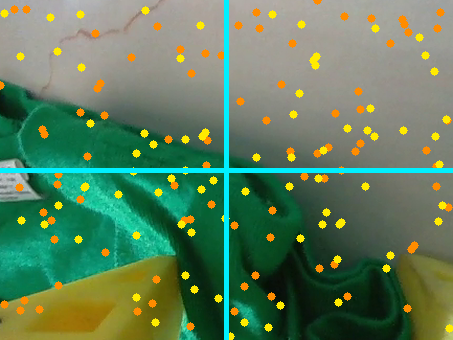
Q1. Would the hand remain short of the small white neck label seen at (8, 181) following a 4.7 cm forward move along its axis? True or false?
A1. true

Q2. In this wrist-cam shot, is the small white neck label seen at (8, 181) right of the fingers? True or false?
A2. false

